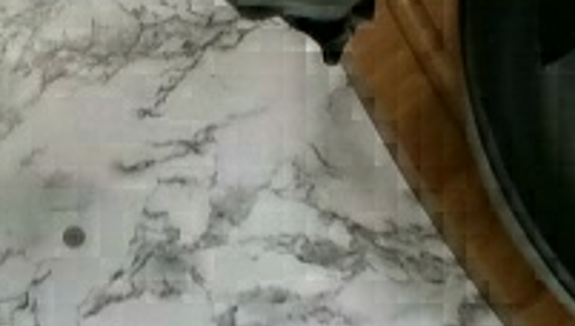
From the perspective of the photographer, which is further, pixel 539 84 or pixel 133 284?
pixel 133 284

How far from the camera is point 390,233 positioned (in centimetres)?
24.9

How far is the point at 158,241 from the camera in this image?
0.249 meters

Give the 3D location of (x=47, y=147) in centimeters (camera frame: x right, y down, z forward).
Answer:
(-6.9, -0.4, 25.5)

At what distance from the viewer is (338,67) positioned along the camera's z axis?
25.9 cm

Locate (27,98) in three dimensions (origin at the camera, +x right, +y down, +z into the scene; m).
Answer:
(-0.076, -0.019, 0.258)

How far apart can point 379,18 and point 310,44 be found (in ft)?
0.088

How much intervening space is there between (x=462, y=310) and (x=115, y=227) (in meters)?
0.100

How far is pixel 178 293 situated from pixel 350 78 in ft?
0.256

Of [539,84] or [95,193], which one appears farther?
[95,193]

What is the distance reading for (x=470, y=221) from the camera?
0.233 meters

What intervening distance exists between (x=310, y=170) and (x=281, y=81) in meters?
0.028

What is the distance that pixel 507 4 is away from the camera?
0.653 ft

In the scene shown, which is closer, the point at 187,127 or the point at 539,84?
the point at 539,84

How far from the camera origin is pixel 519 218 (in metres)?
0.164

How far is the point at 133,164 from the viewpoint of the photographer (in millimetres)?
254

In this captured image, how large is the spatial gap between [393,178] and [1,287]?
0.377 feet

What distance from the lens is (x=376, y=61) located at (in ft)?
0.786

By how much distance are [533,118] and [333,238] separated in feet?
0.213

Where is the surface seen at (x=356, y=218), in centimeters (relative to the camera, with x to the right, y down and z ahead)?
(1.9, 1.6, 25.0)

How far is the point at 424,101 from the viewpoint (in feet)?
0.778
